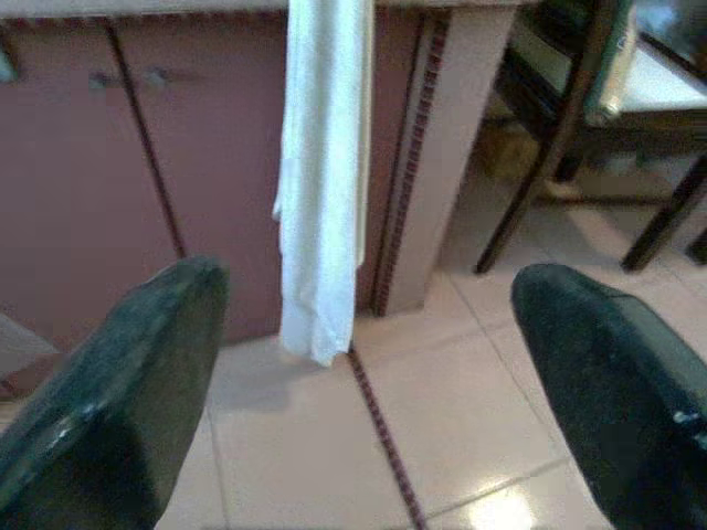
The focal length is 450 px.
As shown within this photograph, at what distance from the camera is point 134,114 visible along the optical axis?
485mm

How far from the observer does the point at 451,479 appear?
762 millimetres

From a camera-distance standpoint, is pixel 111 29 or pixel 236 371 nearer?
pixel 111 29

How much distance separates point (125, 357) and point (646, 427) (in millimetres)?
73

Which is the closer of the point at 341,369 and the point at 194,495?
the point at 194,495

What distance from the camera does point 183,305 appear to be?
7.4 cm

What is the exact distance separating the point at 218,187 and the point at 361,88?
25.5 centimetres

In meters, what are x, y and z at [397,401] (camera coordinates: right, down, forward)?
(0.086, 0.267, 0.844)

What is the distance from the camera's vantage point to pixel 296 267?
606mm

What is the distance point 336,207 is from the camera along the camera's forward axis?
1.681 ft

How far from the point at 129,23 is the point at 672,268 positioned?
1.178 metres

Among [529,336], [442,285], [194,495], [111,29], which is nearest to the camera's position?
[529,336]

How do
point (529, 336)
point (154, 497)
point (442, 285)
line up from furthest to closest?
point (442, 285), point (529, 336), point (154, 497)

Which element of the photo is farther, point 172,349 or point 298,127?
point 298,127

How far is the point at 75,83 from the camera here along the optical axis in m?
0.442

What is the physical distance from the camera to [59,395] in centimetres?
5.7

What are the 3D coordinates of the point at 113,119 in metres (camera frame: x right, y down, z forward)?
(-0.261, -0.155, 0.482)

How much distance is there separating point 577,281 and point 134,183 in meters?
0.571

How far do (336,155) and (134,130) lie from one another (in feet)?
0.769

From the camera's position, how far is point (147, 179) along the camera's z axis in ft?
1.806

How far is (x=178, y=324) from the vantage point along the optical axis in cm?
7.1

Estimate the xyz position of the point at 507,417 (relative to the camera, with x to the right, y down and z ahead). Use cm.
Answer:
(29.1, 29.3, 82.4)

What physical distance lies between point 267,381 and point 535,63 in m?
0.785
